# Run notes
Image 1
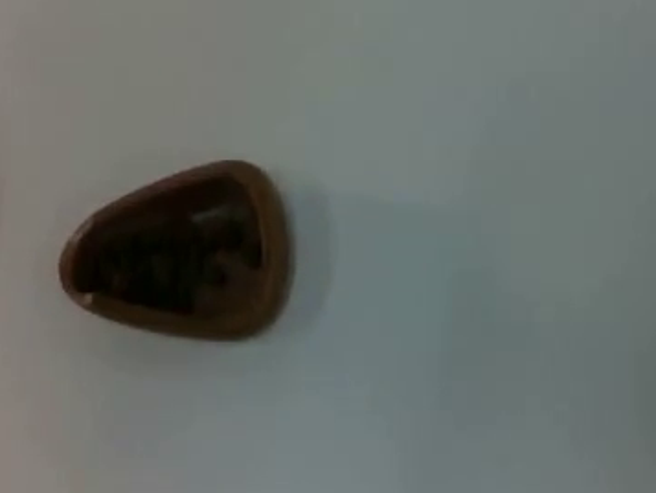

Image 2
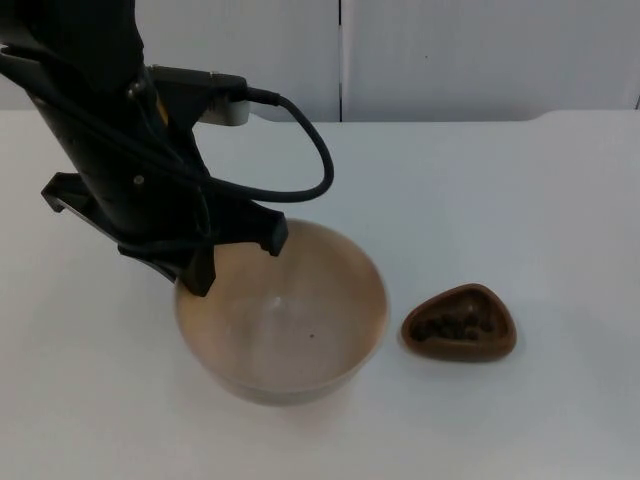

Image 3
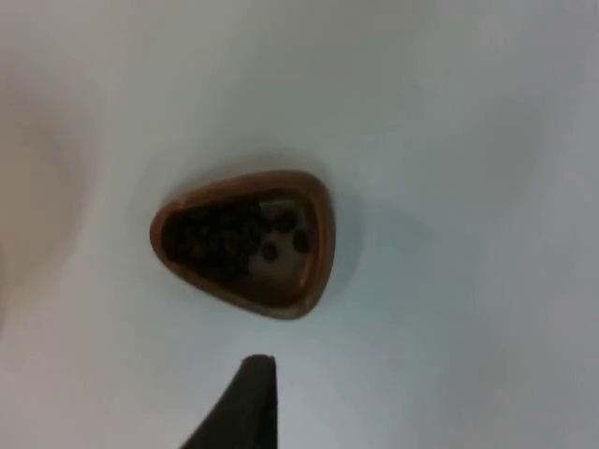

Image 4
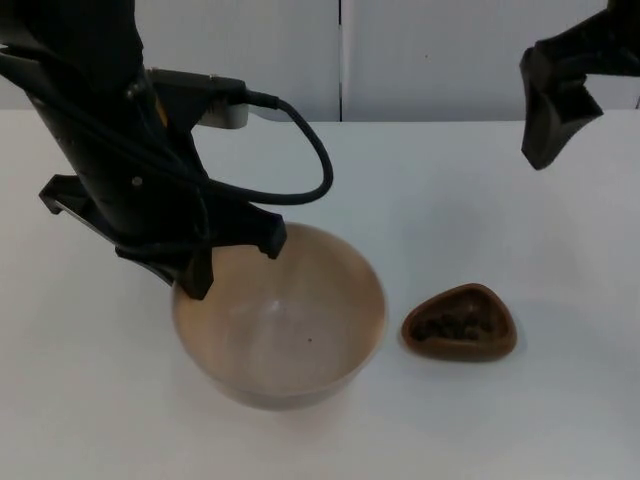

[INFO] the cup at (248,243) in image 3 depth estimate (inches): 12.1
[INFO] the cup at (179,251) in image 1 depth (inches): 18.7
